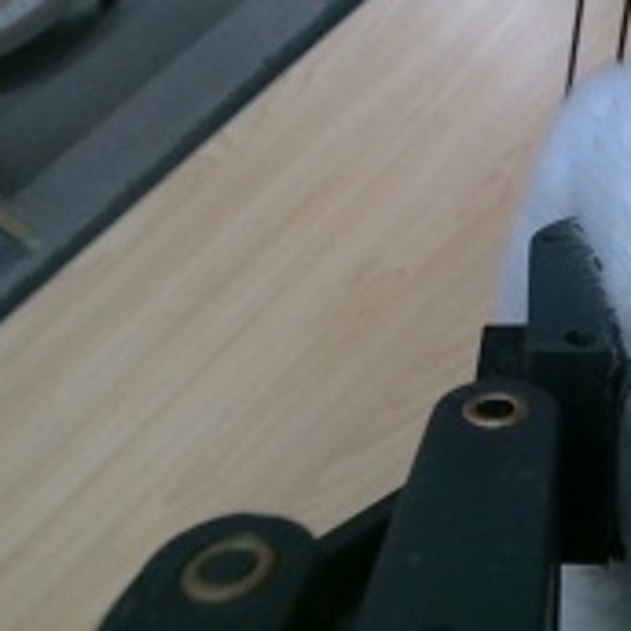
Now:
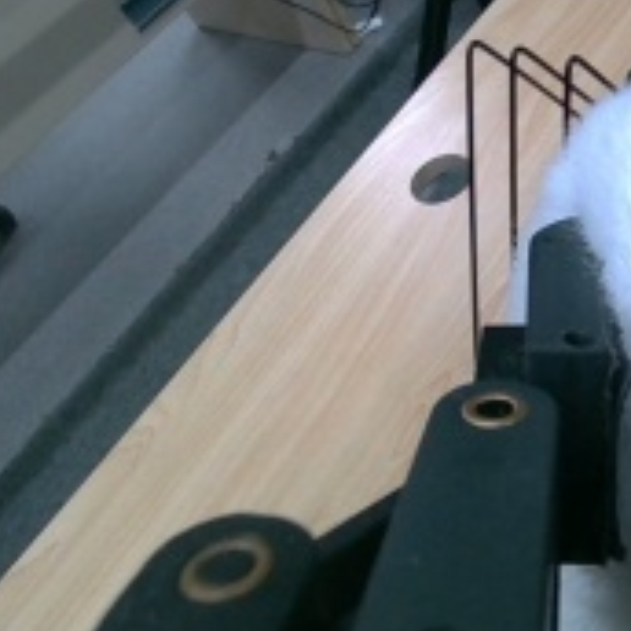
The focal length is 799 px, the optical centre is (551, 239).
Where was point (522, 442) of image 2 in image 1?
on the gripper
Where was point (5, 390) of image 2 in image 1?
[95, 152]
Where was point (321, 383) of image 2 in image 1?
[393, 136]
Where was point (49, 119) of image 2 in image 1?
out of view
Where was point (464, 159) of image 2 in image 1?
out of view
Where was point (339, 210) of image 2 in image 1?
out of view
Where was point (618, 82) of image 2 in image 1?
out of view
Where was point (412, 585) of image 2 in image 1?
on the gripper
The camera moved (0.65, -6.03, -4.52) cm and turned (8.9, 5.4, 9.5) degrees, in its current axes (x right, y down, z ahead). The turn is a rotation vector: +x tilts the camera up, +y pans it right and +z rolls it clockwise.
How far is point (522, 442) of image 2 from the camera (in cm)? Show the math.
Same point in image 1: it moves with the camera, so can't triangulate
Estimated depth ≈ 6.6 cm
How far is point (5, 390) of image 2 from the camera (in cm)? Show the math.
Same point in image 1: (95, 152)
Lens distortion: too large to triangulate
Estimated depth ≈ 143.3 cm
